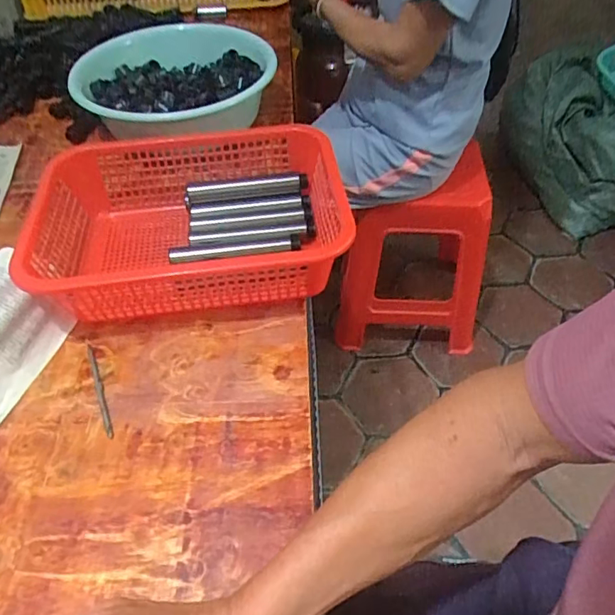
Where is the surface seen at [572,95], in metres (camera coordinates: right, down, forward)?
(0.854, -0.683, 1.644)

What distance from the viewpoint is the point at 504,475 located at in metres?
0.350

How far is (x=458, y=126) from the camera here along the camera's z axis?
0.926m

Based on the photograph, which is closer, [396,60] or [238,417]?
[238,417]

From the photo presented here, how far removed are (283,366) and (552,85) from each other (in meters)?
1.646

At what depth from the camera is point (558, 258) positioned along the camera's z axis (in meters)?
1.522

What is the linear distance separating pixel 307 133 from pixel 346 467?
2.432ft

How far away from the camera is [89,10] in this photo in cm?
106.3

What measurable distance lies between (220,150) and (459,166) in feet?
1.998

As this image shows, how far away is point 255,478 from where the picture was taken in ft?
1.433

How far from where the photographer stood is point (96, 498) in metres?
0.429

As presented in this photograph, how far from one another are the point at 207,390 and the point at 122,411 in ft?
0.263

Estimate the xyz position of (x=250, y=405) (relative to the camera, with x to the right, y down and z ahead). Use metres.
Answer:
(-0.054, 0.093, 0.483)

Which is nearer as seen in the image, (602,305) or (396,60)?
(602,305)

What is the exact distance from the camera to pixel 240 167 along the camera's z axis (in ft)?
2.200

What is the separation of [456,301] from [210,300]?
817 mm

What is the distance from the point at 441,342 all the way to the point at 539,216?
572mm

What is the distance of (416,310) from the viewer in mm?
1218

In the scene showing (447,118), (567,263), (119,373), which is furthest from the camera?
(567,263)

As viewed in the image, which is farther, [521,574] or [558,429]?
[521,574]

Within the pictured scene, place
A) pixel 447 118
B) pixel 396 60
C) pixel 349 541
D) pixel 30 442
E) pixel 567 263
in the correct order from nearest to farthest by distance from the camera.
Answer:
pixel 349 541
pixel 30 442
pixel 396 60
pixel 447 118
pixel 567 263

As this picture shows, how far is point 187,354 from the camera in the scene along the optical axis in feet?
1.726

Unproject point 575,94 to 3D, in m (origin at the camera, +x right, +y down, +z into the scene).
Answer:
(0.861, -0.685, 1.640)
